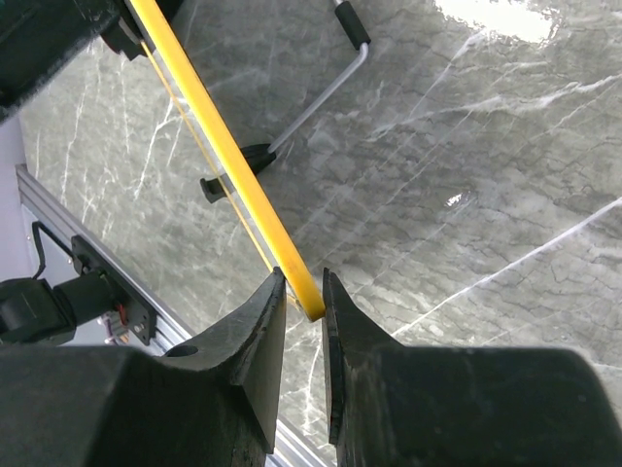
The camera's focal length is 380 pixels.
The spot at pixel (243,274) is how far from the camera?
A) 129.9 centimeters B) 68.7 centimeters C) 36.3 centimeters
C
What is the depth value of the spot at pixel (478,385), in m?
0.032 meters
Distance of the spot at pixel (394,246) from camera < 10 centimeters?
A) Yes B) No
B
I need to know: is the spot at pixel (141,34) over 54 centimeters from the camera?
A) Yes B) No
B
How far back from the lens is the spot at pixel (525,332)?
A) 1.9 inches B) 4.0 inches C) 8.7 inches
C
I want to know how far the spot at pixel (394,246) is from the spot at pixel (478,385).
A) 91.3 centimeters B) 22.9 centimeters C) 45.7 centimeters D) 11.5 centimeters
B
